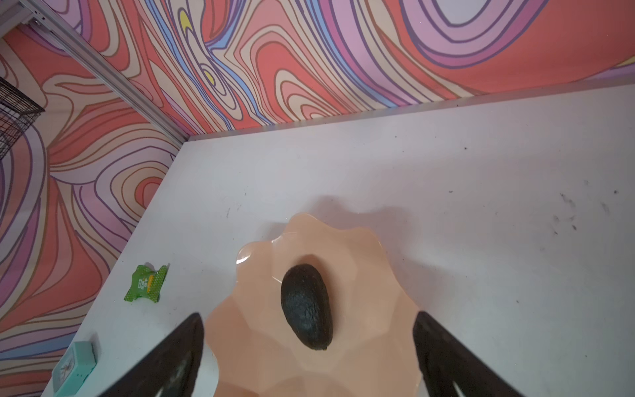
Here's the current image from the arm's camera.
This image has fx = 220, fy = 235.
best vertical move in the frame to get closer to the fruit bowl seen at (367, 364): down
Relative to the fruit bowl seen at (367, 364), the gripper is on the left.
Toward the avocado seen at (303, 291), the fruit bowl seen at (367, 364) needs a camera-frame move of 3 inches left, 3 inches up and 1 inch forward.
